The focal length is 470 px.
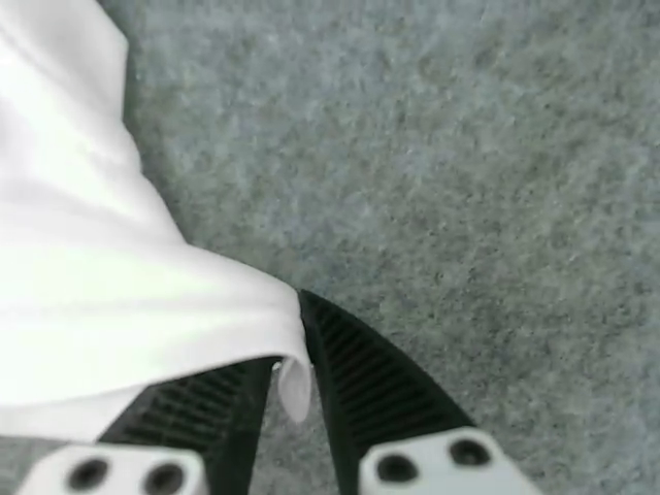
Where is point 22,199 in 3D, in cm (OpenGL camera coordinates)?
(-6.6, 0.9, -10.3)

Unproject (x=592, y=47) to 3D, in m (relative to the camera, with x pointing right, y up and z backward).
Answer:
(0.066, 0.048, -0.115)

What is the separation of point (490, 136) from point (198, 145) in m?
0.07

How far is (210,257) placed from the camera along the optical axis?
11.3 centimetres

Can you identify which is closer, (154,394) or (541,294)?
(154,394)

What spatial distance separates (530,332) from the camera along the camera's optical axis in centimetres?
13.5

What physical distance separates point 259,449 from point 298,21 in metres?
0.11

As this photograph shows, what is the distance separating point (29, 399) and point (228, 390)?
5.7 cm

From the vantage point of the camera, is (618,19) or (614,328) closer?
(618,19)

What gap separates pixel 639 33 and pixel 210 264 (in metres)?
0.12

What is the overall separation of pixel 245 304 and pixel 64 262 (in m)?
0.04

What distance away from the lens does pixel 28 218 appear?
0.10 meters

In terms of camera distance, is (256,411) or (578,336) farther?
(578,336)

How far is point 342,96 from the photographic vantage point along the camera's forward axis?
109 mm

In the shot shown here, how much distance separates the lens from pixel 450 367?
0.13 m

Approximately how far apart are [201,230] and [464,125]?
69mm

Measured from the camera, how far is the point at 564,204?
0.412 feet

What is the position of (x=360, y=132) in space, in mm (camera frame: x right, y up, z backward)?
(9, 26, -112)

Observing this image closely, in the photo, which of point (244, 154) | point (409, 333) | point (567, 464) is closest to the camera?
point (244, 154)

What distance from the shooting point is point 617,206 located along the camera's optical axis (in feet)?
0.42

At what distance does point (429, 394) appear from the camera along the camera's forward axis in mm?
91

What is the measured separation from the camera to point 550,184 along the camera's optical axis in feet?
0.40

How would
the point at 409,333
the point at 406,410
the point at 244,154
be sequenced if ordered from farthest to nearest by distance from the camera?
the point at 409,333 > the point at 244,154 > the point at 406,410
